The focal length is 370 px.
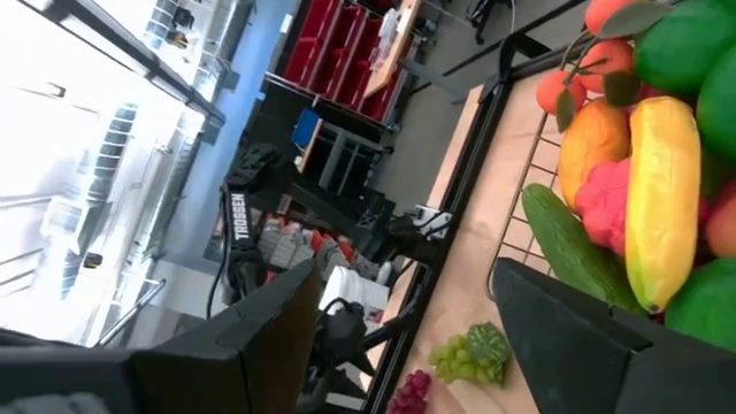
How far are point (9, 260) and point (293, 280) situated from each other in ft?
14.45

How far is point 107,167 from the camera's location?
3.59 metres

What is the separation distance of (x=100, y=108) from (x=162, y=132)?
0.79 metres

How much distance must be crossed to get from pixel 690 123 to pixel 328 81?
4.47m

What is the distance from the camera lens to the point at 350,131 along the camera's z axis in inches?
176.06

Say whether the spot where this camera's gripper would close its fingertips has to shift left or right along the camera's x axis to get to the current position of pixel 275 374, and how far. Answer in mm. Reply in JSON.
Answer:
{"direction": "left", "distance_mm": 29}

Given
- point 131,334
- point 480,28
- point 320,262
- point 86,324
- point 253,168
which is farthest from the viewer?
point 131,334

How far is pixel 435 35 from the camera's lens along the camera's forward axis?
14.527 feet

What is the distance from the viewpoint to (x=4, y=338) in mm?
554

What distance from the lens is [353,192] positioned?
14.770 feet

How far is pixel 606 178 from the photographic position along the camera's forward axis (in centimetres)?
27.4

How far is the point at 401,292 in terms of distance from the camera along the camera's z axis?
2.666 feet

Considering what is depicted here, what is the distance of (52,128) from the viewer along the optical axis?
3.06m

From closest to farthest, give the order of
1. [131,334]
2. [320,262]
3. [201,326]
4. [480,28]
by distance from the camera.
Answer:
[201,326]
[320,262]
[480,28]
[131,334]

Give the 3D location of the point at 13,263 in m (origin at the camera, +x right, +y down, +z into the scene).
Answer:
(-3.108, 0.477, 3.207)

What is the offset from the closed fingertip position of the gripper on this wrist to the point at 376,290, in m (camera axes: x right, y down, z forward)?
(0.037, 0.521, 2.364)

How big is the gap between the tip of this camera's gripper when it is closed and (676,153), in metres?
0.21

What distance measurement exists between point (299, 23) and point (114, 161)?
99.17 inches

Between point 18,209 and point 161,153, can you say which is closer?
point 18,209

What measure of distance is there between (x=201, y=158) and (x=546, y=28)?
13.186 ft

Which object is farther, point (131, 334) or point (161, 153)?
point (131, 334)

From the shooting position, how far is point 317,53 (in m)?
4.27

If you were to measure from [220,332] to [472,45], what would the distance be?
3667 millimetres

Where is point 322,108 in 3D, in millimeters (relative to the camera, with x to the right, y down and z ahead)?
(-565, -1210, 4470)

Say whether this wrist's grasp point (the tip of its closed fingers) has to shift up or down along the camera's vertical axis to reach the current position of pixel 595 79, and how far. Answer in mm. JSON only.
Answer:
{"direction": "up", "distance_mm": 132}

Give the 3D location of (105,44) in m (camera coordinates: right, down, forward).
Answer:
(-1.486, -0.927, 2.064)
